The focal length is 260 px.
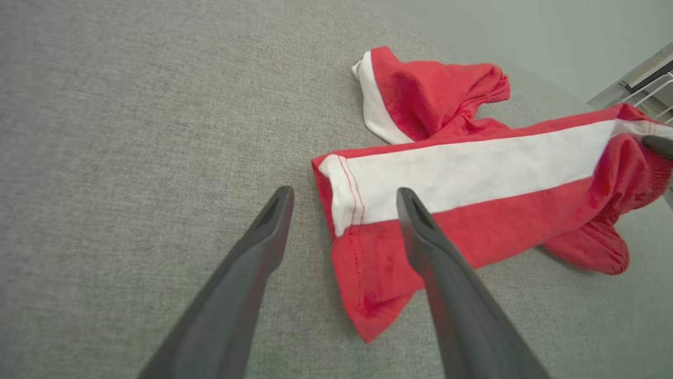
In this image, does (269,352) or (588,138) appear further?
(588,138)

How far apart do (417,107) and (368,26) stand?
144mm

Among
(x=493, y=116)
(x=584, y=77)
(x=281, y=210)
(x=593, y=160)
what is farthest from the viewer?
(x=584, y=77)

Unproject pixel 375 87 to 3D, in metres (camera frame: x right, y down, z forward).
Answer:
(0.026, -0.062, 0.170)

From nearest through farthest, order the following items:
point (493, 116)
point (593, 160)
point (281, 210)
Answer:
1. point (281, 210)
2. point (593, 160)
3. point (493, 116)

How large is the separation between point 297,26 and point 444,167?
0.548 ft

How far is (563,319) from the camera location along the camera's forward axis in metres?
0.175

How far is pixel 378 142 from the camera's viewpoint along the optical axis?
178 mm

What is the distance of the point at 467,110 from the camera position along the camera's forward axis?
176 mm

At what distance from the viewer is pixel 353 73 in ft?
0.672

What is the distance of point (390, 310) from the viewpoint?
0.122 m

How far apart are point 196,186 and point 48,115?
0.074 meters

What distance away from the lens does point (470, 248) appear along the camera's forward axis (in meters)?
0.143

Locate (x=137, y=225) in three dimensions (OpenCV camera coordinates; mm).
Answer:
(-84, 19, 107)

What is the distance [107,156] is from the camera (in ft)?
0.372

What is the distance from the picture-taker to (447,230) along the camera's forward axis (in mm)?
141

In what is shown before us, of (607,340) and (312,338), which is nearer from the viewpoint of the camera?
(312,338)

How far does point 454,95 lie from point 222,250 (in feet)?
0.541

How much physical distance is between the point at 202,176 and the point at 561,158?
0.736ft

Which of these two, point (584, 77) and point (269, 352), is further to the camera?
point (584, 77)

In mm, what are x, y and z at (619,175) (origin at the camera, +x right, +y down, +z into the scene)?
(204, -4, 176)

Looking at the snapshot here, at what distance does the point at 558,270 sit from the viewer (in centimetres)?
19.2

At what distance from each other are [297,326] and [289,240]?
39 millimetres
